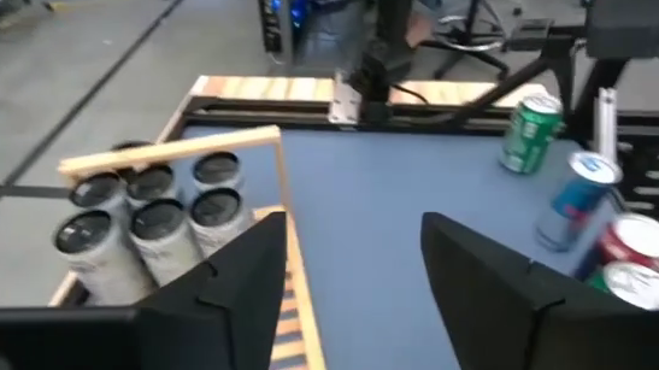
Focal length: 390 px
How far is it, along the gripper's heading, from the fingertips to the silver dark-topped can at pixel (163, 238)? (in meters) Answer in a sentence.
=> Measured along the approach axis, the fingertips are short of the silver dark-topped can at pixel (163, 238) by 0.227 meters.
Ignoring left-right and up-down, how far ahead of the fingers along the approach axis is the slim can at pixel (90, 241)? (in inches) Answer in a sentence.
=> The approach depth from the fingertips to the slim can at pixel (90, 241) is about 8.9 inches.
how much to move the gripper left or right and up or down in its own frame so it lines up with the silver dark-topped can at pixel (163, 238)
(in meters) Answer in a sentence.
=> The alignment correction needed for the silver dark-topped can at pixel (163, 238) in gripper coordinates is 0.159 meters to the left and 0.141 meters down.
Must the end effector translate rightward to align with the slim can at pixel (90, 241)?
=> no
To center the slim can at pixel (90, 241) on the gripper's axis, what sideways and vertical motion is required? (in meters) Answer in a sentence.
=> Aligning the claw with the slim can at pixel (90, 241) in the gripper's frame takes 0.229 meters to the left and 0.144 meters down.
